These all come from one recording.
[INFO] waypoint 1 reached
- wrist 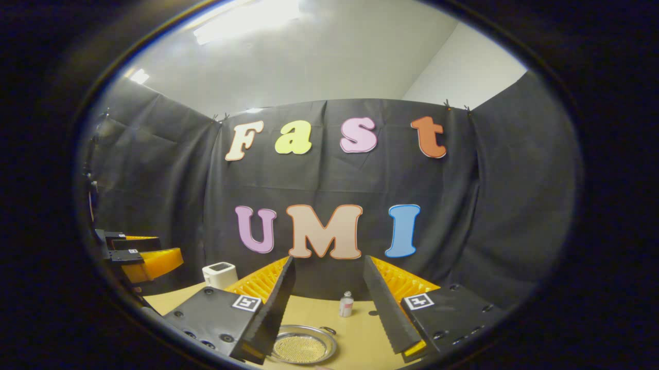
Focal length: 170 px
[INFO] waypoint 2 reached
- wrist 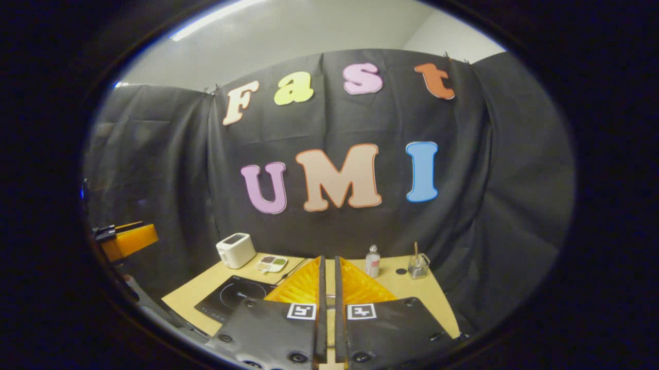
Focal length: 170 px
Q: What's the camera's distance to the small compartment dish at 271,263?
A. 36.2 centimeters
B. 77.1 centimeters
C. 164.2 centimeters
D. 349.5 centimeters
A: B
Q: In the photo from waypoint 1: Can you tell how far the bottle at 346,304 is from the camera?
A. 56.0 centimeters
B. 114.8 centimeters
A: A
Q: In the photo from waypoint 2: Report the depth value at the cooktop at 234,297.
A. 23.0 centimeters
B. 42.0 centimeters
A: B
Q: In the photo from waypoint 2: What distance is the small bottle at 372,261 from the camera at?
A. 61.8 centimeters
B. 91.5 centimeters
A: A
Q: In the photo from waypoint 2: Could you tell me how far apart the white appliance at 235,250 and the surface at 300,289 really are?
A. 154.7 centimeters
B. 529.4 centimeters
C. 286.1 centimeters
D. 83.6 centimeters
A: D
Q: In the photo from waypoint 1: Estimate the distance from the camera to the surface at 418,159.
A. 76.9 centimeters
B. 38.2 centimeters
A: A
